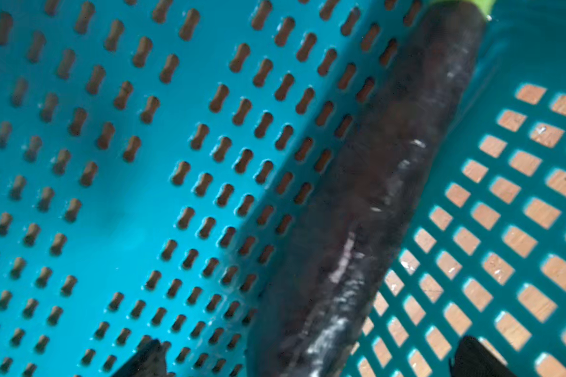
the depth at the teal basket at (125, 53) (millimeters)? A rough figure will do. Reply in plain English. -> Maybe 109 millimeters.
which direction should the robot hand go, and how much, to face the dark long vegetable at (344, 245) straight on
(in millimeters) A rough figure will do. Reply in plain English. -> Go 12 millimeters to the right and 16 millimeters up.
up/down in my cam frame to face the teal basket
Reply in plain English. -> It's up.
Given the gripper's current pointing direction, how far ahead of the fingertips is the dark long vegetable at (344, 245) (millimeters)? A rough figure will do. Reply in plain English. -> 25 millimeters along the approach axis.
